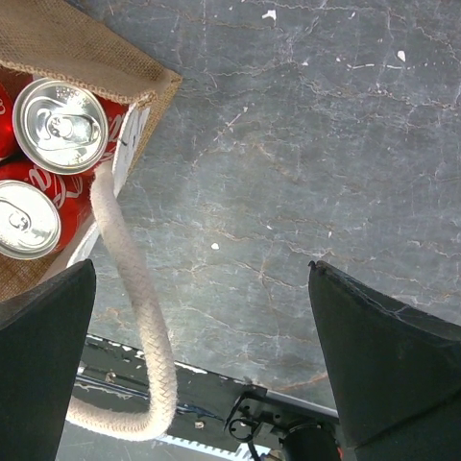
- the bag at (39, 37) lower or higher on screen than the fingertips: higher
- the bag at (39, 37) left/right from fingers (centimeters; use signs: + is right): -9.4
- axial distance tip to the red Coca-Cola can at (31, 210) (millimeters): 74
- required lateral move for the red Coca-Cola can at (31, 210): left
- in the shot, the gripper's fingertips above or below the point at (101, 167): below
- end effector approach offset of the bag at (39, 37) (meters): 0.143
